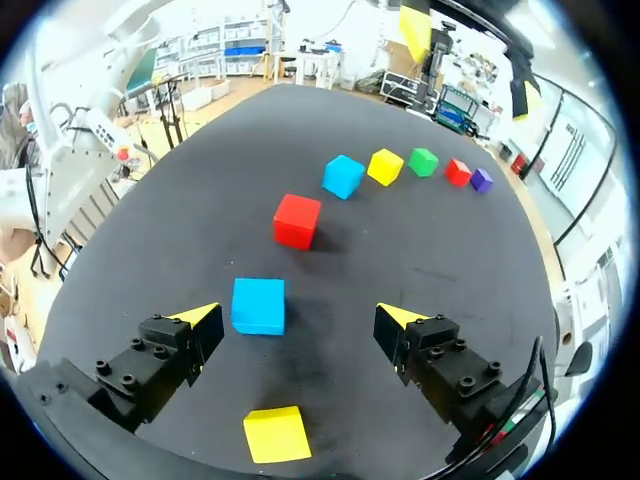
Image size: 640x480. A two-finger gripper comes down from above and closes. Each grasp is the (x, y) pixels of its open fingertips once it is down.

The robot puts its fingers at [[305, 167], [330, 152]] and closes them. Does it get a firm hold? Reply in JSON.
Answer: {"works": false, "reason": "misses"}

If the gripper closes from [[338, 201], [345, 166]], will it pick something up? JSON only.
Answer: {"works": true}

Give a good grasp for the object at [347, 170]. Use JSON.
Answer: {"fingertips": [[322, 170], [362, 195]]}

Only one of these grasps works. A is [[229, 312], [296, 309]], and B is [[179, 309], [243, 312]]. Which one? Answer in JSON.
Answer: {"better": "A", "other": "finger_hits_object"}

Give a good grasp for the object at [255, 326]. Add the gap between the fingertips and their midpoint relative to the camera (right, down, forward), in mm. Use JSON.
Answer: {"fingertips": [[224, 311], [301, 312]], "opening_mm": 53, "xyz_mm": [-29, 54, 133]}

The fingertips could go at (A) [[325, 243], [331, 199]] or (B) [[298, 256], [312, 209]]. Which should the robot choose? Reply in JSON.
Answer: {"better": "B", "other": "slips"}

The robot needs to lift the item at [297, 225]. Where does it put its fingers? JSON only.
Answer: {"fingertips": [[267, 220], [327, 236]]}

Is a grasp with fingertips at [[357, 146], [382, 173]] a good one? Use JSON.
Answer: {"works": false, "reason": "finger_hits_object"}

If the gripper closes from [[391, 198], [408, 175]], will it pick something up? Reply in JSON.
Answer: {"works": false, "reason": "slips"}

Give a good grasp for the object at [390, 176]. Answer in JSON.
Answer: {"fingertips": [[367, 161], [401, 182]]}

